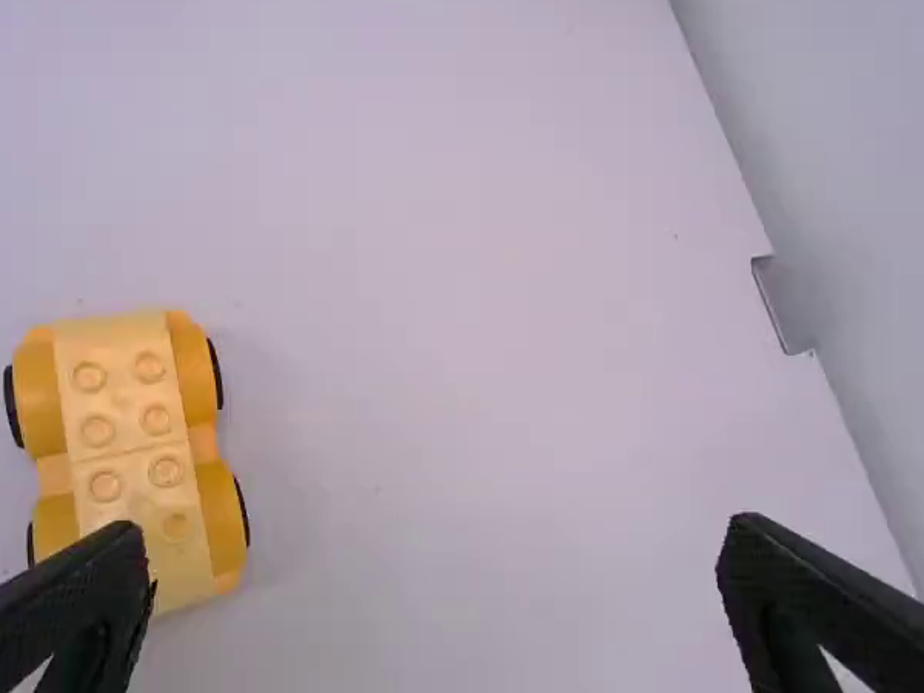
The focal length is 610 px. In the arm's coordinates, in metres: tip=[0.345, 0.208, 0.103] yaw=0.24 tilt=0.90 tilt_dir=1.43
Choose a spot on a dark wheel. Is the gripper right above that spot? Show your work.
Dark wheel: at (8, 370)
Going straight down, the gripper lands at: (271, 557)
Error right in the image ~ -0.087 m
Error up in the image ~ 0.052 m
Image right, in the arm's axes = (cos(yaw), sin(yaw)) = (cos(0.24), sin(0.24)) = (0.971, 0.238)
Image up, in the arm's axes = (-sin(yaw), cos(yaw)) = (-0.238, 0.971)
Move = error right * image right + error up * image up = -0.087 * (0.971, 0.238) + 0.052 * (-0.238, 0.971) = (-0.097, 0.030) m
Target = tip + move = (0.345, 0.208) + (-0.097, 0.030) = (0.248, 0.238) m
Length of the move = sqrt((-0.097)**2 + 0.030**2) = 0.102 m
Lined up (within 0.02 m)? 0.102 >= 0.02, so no
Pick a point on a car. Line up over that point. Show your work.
Car: at (111, 396)
Going straight down, the gripper lands at: (271, 557)
Error right in the image ~ -0.057 m
Error up in the image ~ 0.044 m
Image right, in the arm's axes = (cos(yaw), sin(yaw)) = (cos(0.24), sin(0.24)) = (0.971, 0.238)
Image up, in the arm's axes = (-sin(yaw), cos(yaw)) = (-0.238, 0.971)
Move = error right * image right + error up * image up = -0.057 * (0.971, 0.238) + 0.044 * (-0.238, 0.971) = (-0.066, 0.029) m
Target = tip + move = (0.345, 0.208) + (-0.066, 0.029) = (0.279, 0.237) m
Length of the move = sqrt((-0.066)**2 + 0.029**2) = 0.072 m
Already lined up (within 0.02 m)? 0.072 >= 0.02, so no
